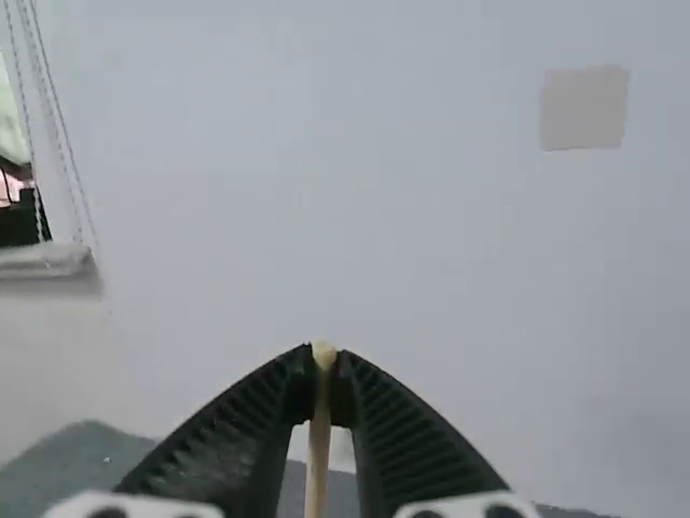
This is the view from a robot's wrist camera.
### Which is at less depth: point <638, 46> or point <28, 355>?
Point <638, 46> is the nearer one.

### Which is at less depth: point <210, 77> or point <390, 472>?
Point <390, 472> is the nearer one.

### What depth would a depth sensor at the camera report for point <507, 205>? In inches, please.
It's 15.9 in away.

